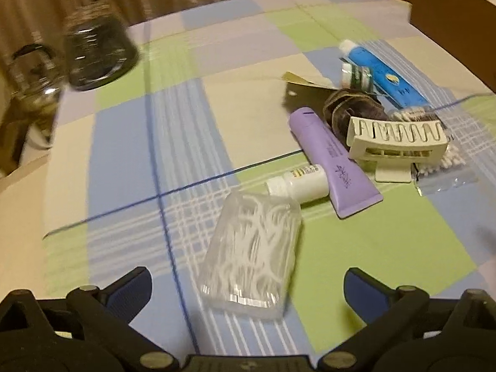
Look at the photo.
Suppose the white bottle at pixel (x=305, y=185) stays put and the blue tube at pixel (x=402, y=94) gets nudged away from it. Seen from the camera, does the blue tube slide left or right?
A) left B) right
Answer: B
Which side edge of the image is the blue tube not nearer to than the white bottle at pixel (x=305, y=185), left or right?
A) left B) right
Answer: A
